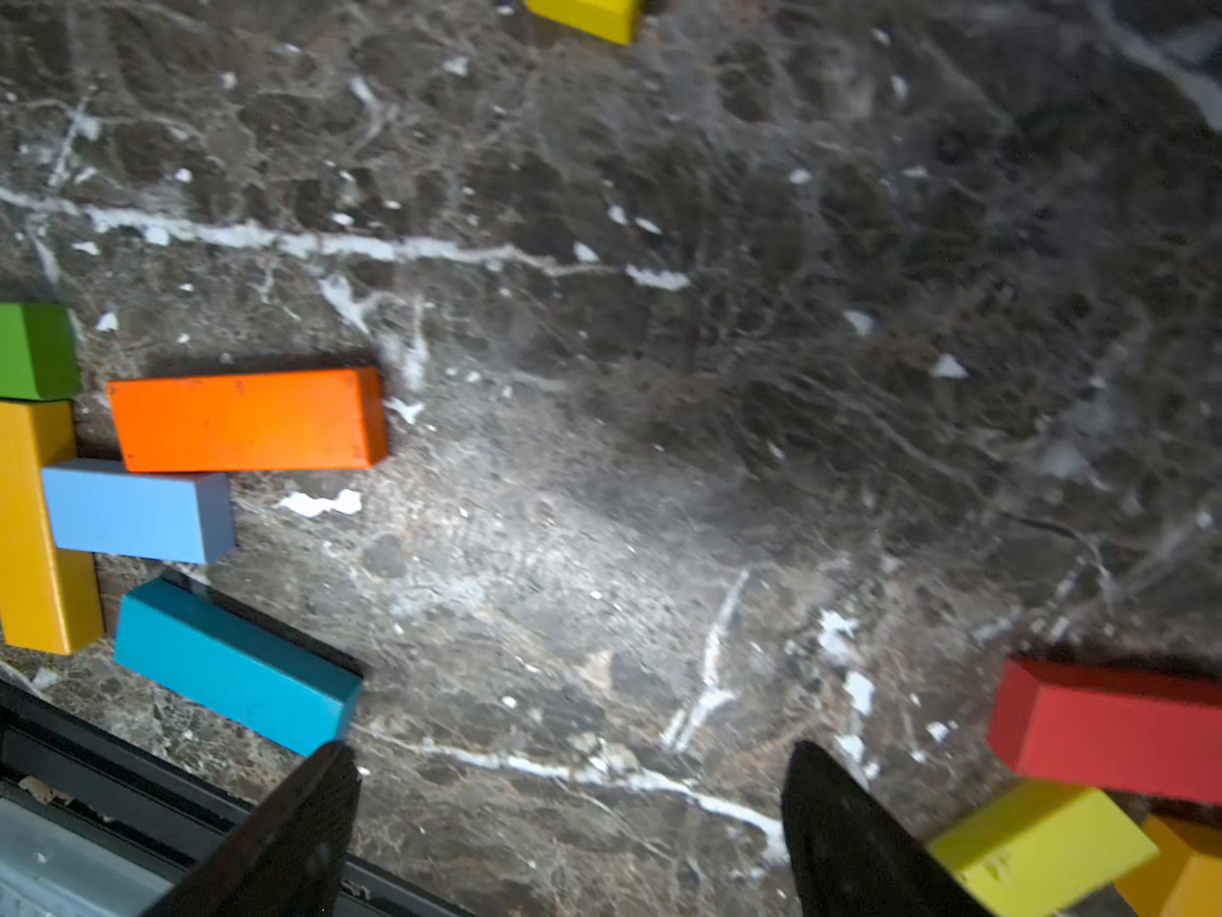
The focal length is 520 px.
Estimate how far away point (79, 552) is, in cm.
19.5
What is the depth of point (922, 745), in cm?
17.0
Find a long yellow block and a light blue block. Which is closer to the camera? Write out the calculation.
Long yellow block: at (1169, 889), depth ≈ 16.1 cm
Light blue block: at (186, 644), depth ≈ 18.7 cm
Comparison: 16.1 < 18.7
Closer: long yellow block
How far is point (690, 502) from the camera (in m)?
0.162
